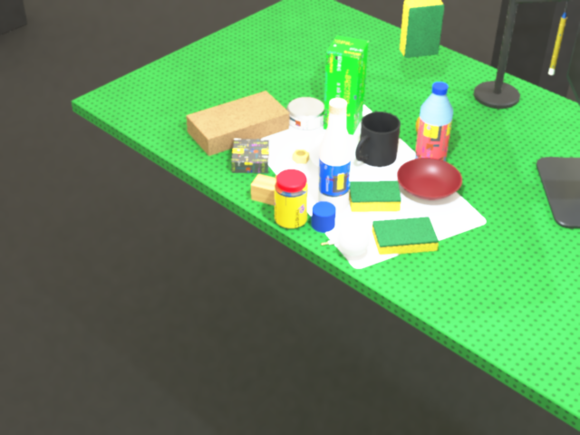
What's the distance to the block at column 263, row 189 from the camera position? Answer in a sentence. The block at column 263, row 189 sits 5.6 ft from the camera.
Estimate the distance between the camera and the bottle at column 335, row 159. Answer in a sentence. In this image, the depth of the bottle at column 335, row 159 is roughly 5.4 ft.
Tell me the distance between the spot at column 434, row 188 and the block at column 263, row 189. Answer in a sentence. Between the spot at column 434, row 188 and the block at column 263, row 189, the distance is 1.1 ft.
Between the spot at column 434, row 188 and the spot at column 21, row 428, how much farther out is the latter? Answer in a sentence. The depth gap between the spot at column 434, row 188 and the farther spot at column 21, row 428 is 1.8 ft.
